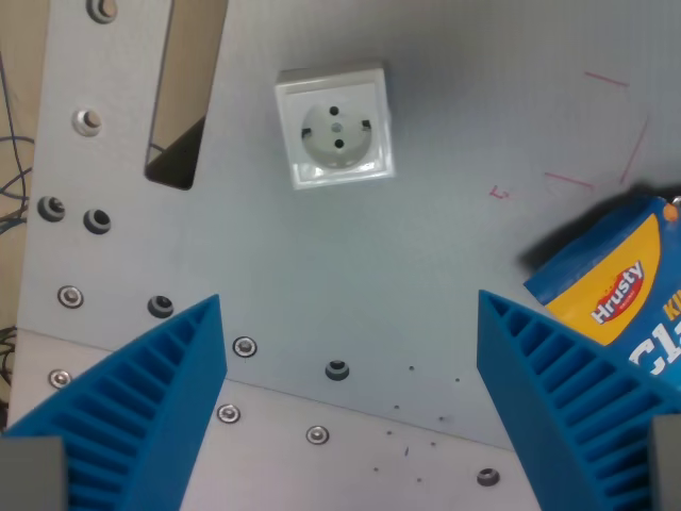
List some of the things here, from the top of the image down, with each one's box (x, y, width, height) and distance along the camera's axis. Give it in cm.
1. white power socket: [276, 64, 118, 124], 37.3 cm
2. blue snack bag: [525, 197, 156, 189], 41.5 cm

